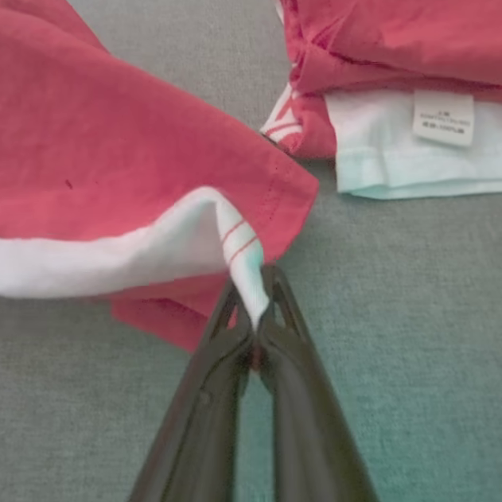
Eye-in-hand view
1. I need the actual distance from the red fabric at pixel (436, 27) to the small label at pixel (443, 109), not the on-screen one.
4.2 cm
2. How far back from the lens is the red fabric at pixel (436, 27)?
18.0 cm
3. What's the actual width across the small label?
2.6 cm
